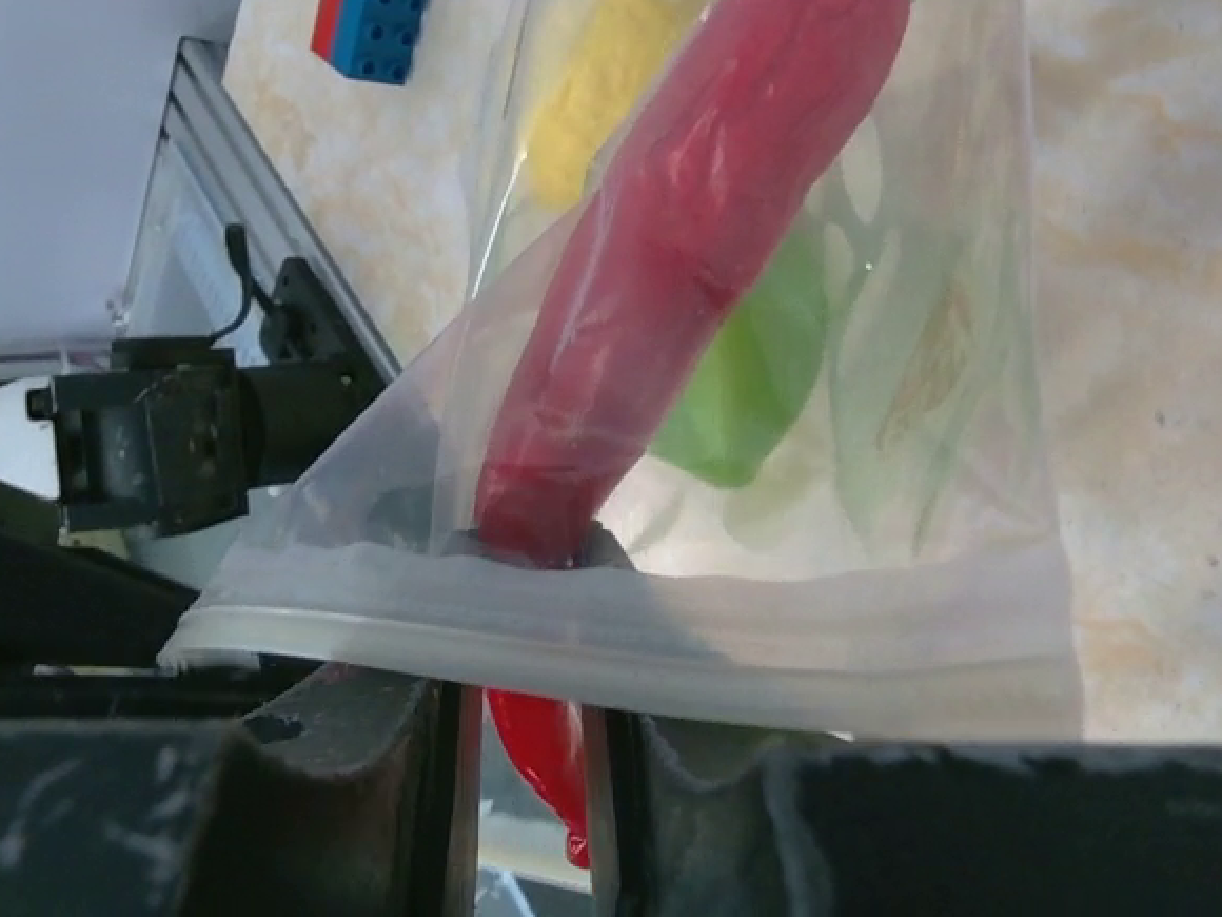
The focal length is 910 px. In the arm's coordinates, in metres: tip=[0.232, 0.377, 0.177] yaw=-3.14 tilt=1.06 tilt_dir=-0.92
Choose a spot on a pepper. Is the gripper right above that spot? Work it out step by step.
Pepper: at (681, 243)
Going straight down, the gripper lands at: (952, 451)
Offset right in the image ≈ 0.032 m, after correcting for the viewing angle (in raw pixels, the point is left of the landing spot)
Offset up in the image ≈ 0.046 m
Image right, in the arm's axes = (cos(yaw), sin(yaw)) = (cos(-3.14), sin(-3.14)) = (-1.000, -0.002)
Image up, in the arm's axes = (-sin(yaw), cos(yaw)) = (0.002, -1.000)
Move = offset right × image right + offset up × image up = 0.032 × (-1.000, -0.002) + 0.046 × (0.002, -1.000) = (-0.032, -0.046) m
New position = tip + move = (0.232, 0.377) + (-0.032, -0.046) = (0.200, 0.331) m
Length of the move = √((-0.032)² + (-0.046)²) = 0.056 m
Lined up (within 0.02 m)? 0.056 ≥ 0.02, so no
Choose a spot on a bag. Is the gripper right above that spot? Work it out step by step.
Bag: at (934, 327)
Going straight down, the gripper lands at: (952, 451)
Offset right in the image ≈ -0.007 m
Offset up in the image ≈ 0.035 m
Image right, in the arm's axes = (cos(yaw), sin(yaw)) = (cos(-3.14), sin(-3.14)) = (-1.000, -0.002)
Image up, in the arm's axes = (-sin(yaw), cos(yaw)) = (0.002, -1.000)
Move = offset right × image right + offset up × image up = -0.007 × (-1.000, -0.002) + 0.035 × (0.002, -1.000) = (0.007, -0.035) m
New position = tip + move = (0.232, 0.377) + (0.007, -0.035) = (0.239, 0.342) m
Length of the move = √(0.007² + (-0.035)²) = 0.036 m
Lined up (within 0.02 m)? 0.036 ≥ 0.02, so no
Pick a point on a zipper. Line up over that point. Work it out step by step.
Zipper: at (620, 633)
Going straight down, the gripper lands at: (952, 451)
Offset right in the image ≈ 0.043 m, after correcting for the viewing angle (in raw pixels, the point is left of the landing spot)
Offset up in the image ≈ 0.003 m
Image right, in the arm's axes = (cos(yaw), sin(yaw)) = (cos(-3.14), sin(-3.14)) = (-1.000, -0.002)
Image up, in the arm's axes = (-sin(yaw), cos(yaw)) = (0.002, -1.000)
Move = offset right × image right + offset up × image up = 0.043 × (-1.000, -0.002) + 0.003 × (0.002, -1.000) = (-0.043, -0.003) m
New position = tip + move = (0.232, 0.377) + (-0.043, -0.003) = (0.189, 0.374) m
Length of the move = √((-0.043)² + (-0.003)²) = 0.043 m
Lined up already (within 0.02 m)? 0.043 ≥ 0.02, so no
